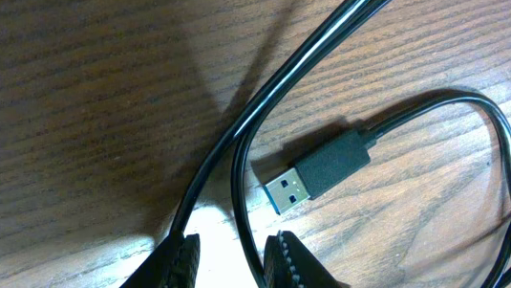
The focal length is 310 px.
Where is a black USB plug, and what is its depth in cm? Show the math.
Location: (332, 162)
Endpoints: (308, 153), (331, 188)
Apparent size = sqrt((331 - 308)**2 + (188 - 153)**2) = 42 px
Actual size ~ 1.6 cm
Depth = focal length * actual size / apparent size = 310 * 1.6 / 42 = 11.8 cm
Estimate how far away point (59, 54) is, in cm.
8.2
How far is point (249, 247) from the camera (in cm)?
11.2
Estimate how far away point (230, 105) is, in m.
0.100
